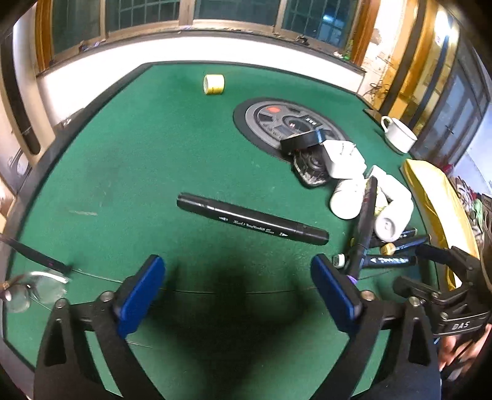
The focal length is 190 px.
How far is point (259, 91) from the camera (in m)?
0.371
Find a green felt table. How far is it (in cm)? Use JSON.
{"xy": [138, 153], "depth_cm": 20.6}
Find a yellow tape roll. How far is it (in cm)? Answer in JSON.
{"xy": [213, 83], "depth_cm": 30.7}
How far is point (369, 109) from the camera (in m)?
0.468
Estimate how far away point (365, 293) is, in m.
0.067
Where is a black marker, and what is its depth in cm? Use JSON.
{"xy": [252, 222], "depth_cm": 16.1}
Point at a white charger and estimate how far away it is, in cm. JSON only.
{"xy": [343, 158], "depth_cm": 17.2}
